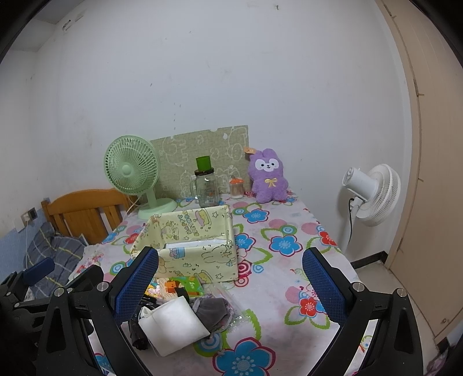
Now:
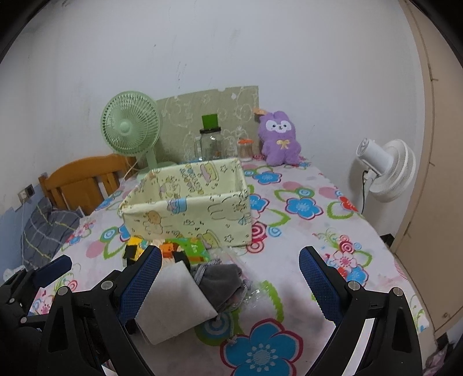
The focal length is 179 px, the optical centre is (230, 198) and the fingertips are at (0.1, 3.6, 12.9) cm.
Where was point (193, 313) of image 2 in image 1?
[191, 333]
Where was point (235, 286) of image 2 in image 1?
[223, 314]
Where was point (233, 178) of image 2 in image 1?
[223, 222]
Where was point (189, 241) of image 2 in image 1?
[188, 279]
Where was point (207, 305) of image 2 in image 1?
[202, 327]
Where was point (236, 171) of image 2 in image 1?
[225, 217]
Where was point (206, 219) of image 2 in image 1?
[200, 262]
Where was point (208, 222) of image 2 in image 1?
[202, 264]
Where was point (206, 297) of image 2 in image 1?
[201, 322]
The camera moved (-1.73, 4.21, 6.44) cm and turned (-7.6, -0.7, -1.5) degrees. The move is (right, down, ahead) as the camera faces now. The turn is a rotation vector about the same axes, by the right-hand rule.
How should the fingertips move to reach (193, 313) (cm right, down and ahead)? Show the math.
Match in image 1: (191, 333)
Lens distortion: too large to triangulate
Depth by eye ≈ 14.1 cm
Right of the camera ≈ -3.5 cm
Down from the camera ≈ 11.0 cm
Offset = (right, down, depth) - fingertips = (-3.5, 11.0, 14.1) - (0.1, 3.6, 12.9) = (-3.6, 7.4, 1.2) cm
Is that point where the fingertips would close? no
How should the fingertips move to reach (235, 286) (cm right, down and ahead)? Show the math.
Match in image 1: (223, 314)
Lens distortion: too large to triangulate
Depth by eye ≈ 17.0 cm
Right of the camera ≈ 0.6 cm
Down from the camera ≈ 9.2 cm
Offset = (right, down, depth) - fingertips = (0.6, 9.2, 17.0) - (0.1, 3.6, 12.9) = (0.5, 5.6, 4.1) cm
Is that point where the fingertips would close? no
